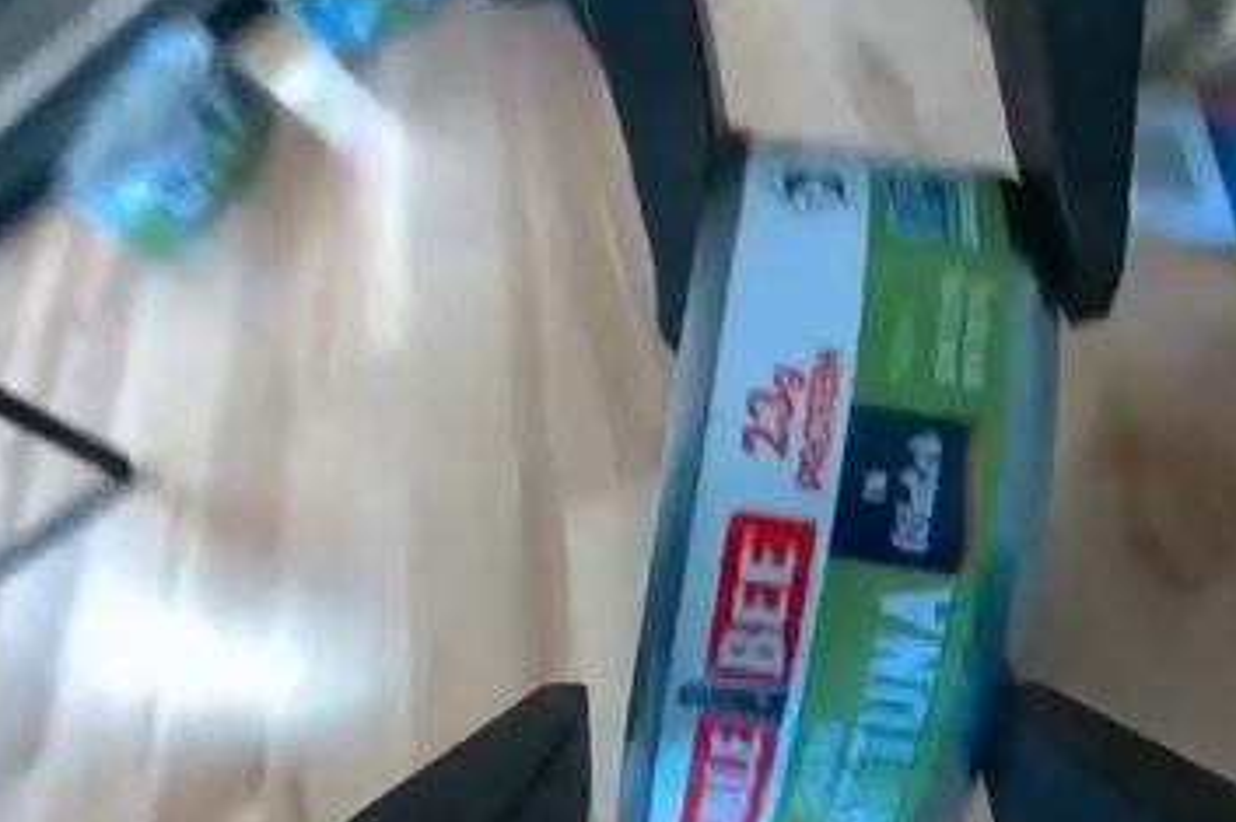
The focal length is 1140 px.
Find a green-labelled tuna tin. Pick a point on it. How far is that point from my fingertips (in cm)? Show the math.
Where the fingertips would meet: at (803, 740), depth ~ 11.0 cm
Green-labelled tuna tin: at (866, 376), depth ~ 9.8 cm
Forward = object depth - fingertip depth = 9.8 - 11.0 = -1.2 cm
Right of the fingertips ~ 0.4 cm
Down from the fingertips ~ -3.3 cm
Straight-line distance = sqrt(forward**2 + right**2 + down**2) = sqrt((-1.2)**2 + 0.4**2 + (-3.3)**2) = 3.5 cm
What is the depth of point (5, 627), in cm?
35.9
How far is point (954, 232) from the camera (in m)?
0.103
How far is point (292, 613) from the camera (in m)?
0.278
